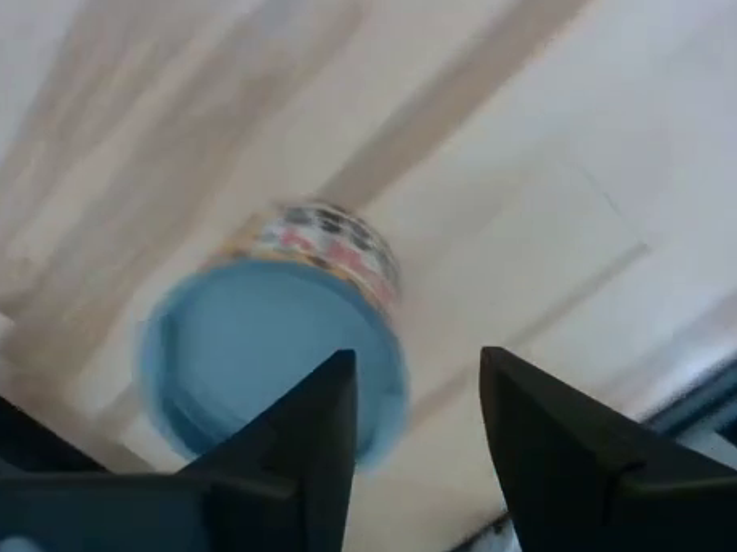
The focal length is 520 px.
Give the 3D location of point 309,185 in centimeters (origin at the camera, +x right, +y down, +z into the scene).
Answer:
(-1.9, -2.8, 16.3)

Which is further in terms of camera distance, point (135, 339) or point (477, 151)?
point (135, 339)

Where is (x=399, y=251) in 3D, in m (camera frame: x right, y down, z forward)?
(0.010, -0.008, 0.171)

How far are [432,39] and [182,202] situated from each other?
0.296 feet

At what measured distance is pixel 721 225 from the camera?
0.170 m

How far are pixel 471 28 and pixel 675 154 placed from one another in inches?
2.98

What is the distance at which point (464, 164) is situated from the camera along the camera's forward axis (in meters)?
0.161

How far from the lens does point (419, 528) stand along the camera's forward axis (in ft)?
0.708

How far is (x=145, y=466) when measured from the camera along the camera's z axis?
201 mm

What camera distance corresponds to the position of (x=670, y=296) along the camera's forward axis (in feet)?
0.588

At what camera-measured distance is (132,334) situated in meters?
0.180

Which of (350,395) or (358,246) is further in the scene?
(358,246)

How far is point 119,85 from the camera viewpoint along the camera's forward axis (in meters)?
0.151

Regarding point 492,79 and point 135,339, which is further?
point 135,339

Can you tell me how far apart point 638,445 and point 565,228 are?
0.380ft

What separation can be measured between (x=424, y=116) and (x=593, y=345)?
0.101 meters

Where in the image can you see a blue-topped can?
(278,369)

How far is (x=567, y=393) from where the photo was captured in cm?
8.1
